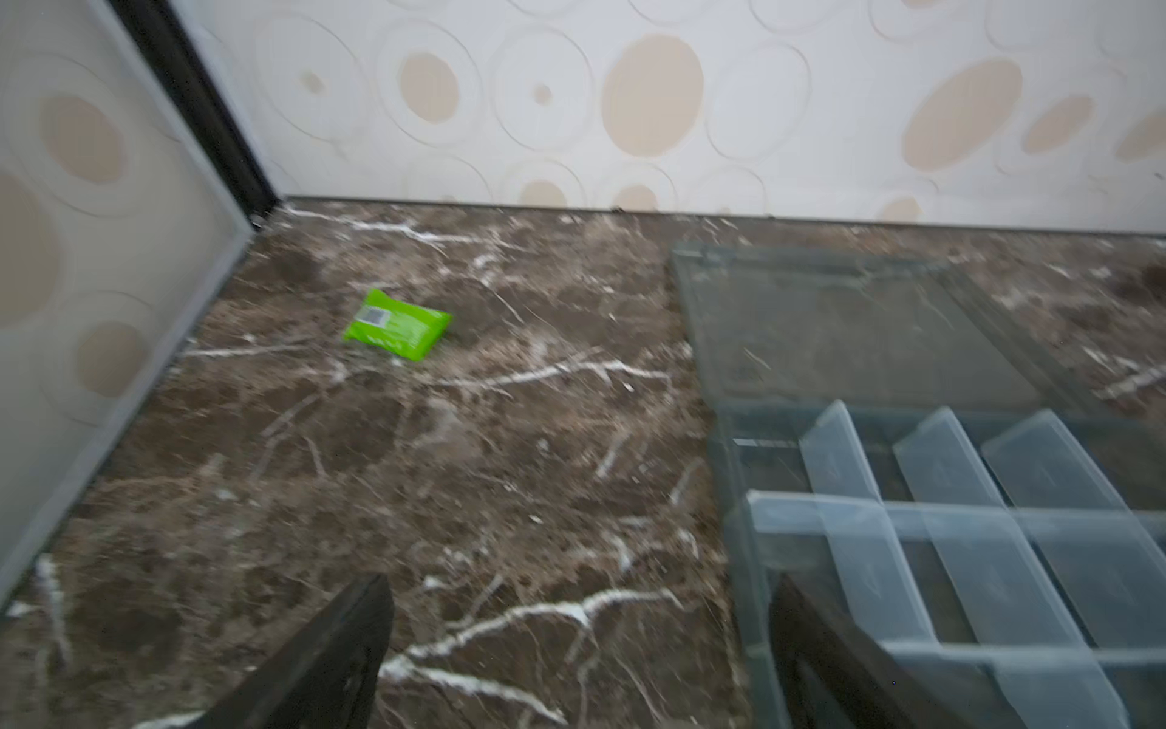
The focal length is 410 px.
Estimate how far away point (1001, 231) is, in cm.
49.2
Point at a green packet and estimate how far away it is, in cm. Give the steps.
Location: (395, 325)
Opposite edges: (357, 313), (436, 340)
Apparent span = sqrt((436 - 357)^2 + (340 - 313)^2) = 83 px
Physical span: about 6.7 cm
Distance from the camera = focal length * physical span / apparent span = 410 * 6.7 / 83 = 33.1 cm
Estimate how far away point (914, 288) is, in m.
0.42
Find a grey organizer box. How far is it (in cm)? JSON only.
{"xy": [961, 522], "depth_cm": 23.9}
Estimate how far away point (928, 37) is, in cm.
38.6
